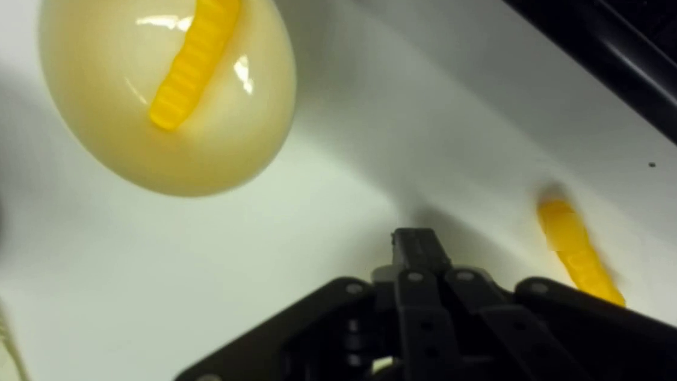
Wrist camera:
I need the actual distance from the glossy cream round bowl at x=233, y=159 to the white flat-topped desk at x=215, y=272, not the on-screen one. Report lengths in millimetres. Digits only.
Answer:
78
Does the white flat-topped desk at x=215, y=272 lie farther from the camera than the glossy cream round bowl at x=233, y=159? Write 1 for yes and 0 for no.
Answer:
1
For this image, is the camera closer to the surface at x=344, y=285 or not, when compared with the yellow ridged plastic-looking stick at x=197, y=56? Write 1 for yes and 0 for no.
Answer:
1
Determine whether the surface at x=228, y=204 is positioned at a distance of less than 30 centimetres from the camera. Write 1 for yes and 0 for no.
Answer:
1
